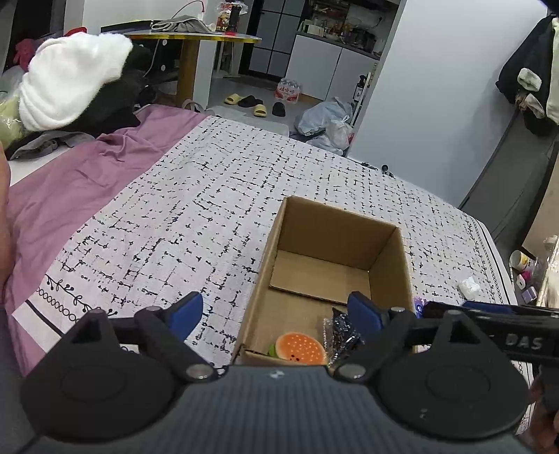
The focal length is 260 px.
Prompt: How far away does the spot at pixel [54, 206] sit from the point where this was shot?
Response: Around 34.5 cm.

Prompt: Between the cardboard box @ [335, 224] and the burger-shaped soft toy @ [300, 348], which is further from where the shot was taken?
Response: the cardboard box

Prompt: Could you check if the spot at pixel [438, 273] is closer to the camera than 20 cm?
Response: No

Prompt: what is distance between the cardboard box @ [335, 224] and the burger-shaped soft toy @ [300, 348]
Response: Estimated: 16.3 cm.

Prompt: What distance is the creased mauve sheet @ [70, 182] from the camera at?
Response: 39.8 cm or so.

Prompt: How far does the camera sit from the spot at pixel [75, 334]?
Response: Roughly 6.6 cm from the viewpoint.

